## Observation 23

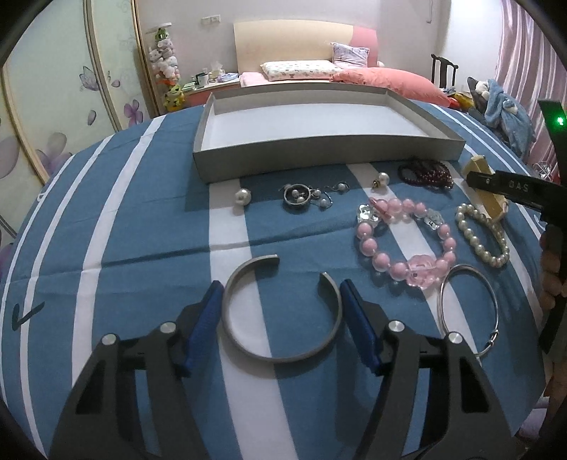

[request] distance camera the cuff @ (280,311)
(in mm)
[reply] 117 millimetres
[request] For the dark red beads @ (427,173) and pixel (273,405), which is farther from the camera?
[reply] the dark red beads @ (427,173)
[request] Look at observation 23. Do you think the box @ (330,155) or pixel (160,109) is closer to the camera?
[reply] the box @ (330,155)
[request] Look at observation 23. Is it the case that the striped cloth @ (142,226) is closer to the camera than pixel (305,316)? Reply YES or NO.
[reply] NO
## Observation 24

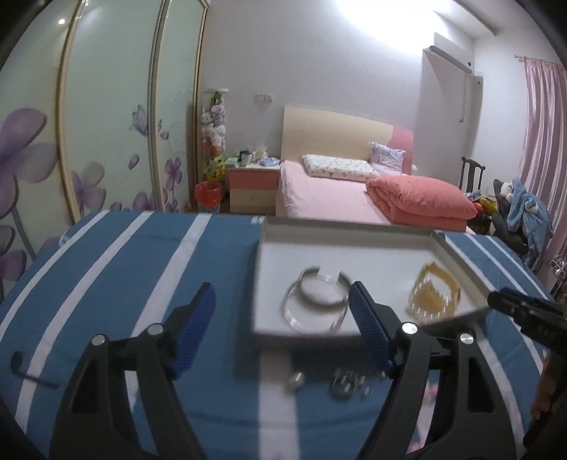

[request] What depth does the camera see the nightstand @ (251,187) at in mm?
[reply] 1904 millimetres
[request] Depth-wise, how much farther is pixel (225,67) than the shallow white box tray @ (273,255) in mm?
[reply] 1317 millimetres
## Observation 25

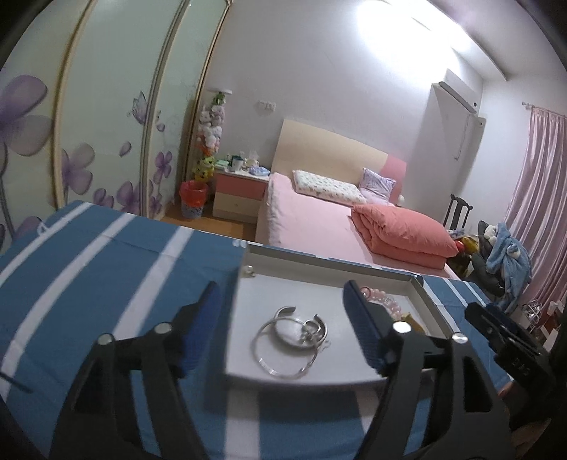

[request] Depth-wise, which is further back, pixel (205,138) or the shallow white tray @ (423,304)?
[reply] pixel (205,138)
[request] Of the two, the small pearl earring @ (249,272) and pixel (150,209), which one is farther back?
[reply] pixel (150,209)
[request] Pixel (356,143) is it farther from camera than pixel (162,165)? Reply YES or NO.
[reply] YES
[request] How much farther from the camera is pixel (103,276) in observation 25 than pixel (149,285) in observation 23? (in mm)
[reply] 85 millimetres
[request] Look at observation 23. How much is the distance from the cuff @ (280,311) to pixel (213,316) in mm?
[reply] 39 millimetres
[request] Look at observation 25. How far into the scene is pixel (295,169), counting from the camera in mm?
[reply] 2065 millimetres
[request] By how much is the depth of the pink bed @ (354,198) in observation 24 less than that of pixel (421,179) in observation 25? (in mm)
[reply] 845 millimetres
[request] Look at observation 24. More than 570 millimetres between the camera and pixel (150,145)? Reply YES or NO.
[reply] YES
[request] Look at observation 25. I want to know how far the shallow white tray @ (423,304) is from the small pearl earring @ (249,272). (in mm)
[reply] 310 millimetres
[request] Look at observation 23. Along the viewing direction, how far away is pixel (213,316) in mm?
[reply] 94 millimetres
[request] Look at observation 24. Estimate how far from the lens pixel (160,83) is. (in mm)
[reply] 1044 millimetres
